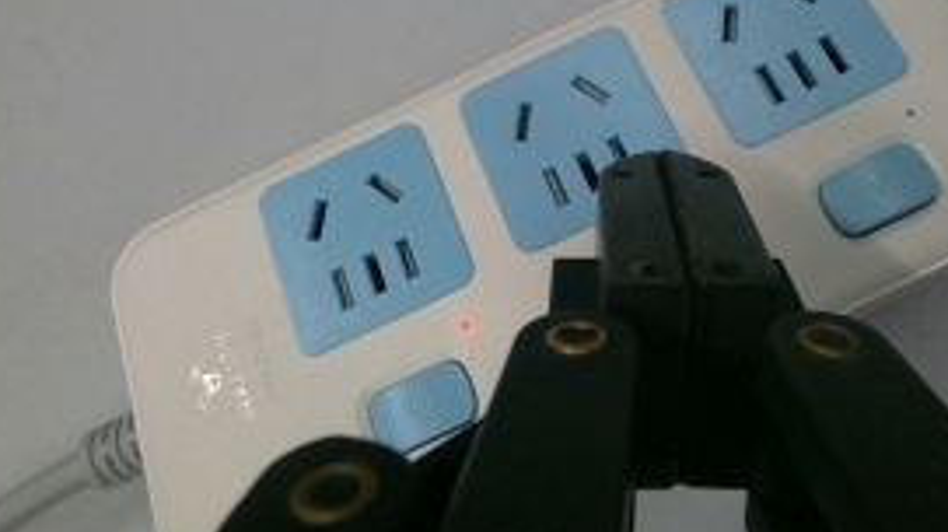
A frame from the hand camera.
**If the photo were mistakenly rotated 180 degrees and then flipped left-to-right, which side of centre would the power strip be on, right or left?**
left

**Looking at this photo's reflection in a mirror, which side of the picture is the power strip on, right or left?**
right

